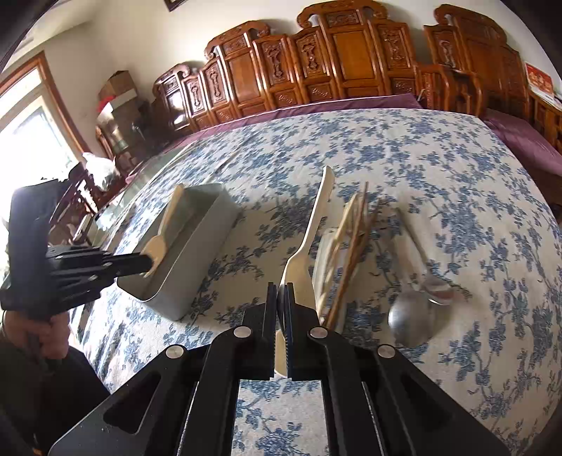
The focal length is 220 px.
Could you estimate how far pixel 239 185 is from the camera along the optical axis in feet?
1.324

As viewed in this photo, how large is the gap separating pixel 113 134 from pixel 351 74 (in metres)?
1.998

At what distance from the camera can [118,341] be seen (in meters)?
0.235

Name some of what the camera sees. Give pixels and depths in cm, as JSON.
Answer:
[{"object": "carved wooden screen", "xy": [333, 60], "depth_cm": 86.6}]

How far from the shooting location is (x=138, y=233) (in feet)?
1.399

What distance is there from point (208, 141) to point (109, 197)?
1.396 meters

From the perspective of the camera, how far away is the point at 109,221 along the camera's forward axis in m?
0.588

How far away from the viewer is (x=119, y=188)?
4.890 feet

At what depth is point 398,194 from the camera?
0.260m

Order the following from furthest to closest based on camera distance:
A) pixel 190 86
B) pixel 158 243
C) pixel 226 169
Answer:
pixel 190 86
pixel 226 169
pixel 158 243

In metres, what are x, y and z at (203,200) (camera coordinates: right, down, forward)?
(-0.133, -0.064, 0.359)

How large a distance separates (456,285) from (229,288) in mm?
251

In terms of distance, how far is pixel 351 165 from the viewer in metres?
0.335

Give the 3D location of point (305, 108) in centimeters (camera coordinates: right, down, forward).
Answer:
(13.7, -67.4, 99.1)

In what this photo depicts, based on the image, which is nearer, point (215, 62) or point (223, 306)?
point (223, 306)

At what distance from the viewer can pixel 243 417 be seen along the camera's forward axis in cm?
14.1

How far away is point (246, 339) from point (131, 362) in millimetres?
264

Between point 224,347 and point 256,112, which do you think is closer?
point 224,347
